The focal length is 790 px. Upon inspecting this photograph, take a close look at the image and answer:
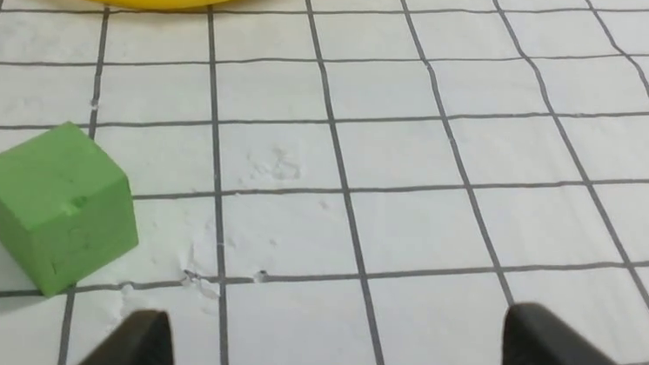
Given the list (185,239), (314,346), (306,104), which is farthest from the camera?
(306,104)

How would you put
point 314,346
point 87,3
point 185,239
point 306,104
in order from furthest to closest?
point 87,3
point 306,104
point 185,239
point 314,346

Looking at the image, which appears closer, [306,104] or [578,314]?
[578,314]

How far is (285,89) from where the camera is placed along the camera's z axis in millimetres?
332

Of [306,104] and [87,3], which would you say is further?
[87,3]

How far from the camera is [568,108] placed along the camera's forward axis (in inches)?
13.38

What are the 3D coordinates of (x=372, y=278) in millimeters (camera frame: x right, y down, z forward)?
(16, 32, 268)

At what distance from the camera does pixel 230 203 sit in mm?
285

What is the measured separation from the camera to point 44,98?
1.032 feet

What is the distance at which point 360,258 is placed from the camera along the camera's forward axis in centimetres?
27.3

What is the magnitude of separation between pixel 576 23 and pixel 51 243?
0.271 m

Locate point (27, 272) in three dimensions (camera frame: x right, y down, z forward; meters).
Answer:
(-0.095, 0.029, 0.253)

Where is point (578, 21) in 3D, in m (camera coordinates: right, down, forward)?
(0.124, -0.079, 0.387)

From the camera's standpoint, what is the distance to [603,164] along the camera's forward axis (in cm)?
31.7

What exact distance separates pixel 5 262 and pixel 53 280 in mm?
24

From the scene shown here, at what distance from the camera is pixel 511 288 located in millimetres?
270

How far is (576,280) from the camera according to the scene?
27.5 centimetres

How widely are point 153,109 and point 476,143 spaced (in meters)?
0.131

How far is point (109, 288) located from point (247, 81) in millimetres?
117

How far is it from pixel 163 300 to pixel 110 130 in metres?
0.084

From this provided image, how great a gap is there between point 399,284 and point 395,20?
0.155 metres

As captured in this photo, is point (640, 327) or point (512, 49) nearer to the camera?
point (640, 327)

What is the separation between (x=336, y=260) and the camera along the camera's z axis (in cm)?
27.2
